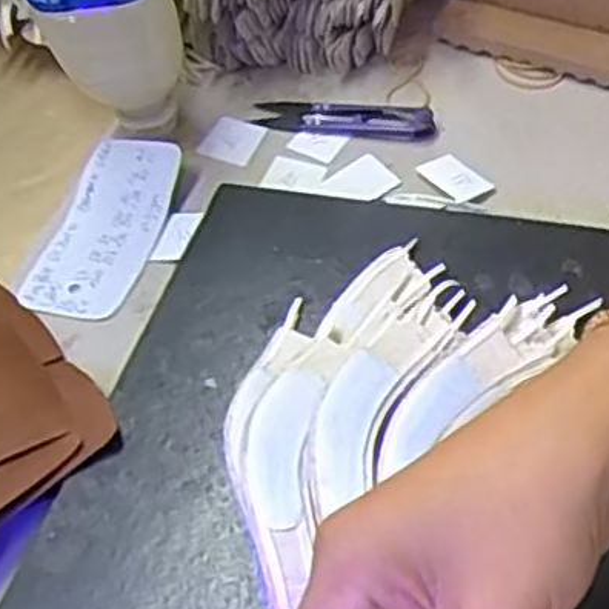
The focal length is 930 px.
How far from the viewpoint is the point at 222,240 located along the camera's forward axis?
1.425 ft

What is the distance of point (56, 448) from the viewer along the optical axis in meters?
0.377

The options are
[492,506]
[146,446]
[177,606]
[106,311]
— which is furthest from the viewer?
[106,311]

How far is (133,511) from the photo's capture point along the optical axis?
360 mm

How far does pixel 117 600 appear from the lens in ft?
1.114

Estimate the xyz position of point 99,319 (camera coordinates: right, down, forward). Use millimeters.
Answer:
(-93, 6, 446)

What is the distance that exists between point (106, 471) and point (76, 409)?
3.3 centimetres

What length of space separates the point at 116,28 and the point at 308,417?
0.708 feet

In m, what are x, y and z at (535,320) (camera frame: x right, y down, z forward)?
(0.092, 0.006, 0.363)

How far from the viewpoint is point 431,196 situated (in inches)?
17.75

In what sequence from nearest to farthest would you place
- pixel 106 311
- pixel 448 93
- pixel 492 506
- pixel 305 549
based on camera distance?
pixel 492 506
pixel 305 549
pixel 106 311
pixel 448 93

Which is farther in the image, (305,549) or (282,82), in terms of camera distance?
(282,82)

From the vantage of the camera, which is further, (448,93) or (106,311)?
(448,93)

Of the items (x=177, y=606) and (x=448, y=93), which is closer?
(x=177, y=606)

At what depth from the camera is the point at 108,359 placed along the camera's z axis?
433mm

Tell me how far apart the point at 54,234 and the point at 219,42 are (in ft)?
0.468

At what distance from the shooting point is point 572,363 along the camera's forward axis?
256 mm

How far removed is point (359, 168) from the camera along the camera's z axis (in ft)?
1.579

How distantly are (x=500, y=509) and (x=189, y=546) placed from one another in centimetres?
15.3

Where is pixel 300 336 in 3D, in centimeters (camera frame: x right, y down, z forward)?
(-0.1, 1.3, 38.8)

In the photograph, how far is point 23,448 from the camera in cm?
38.2

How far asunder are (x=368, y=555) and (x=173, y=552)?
0.425 ft

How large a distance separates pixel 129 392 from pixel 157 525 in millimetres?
60
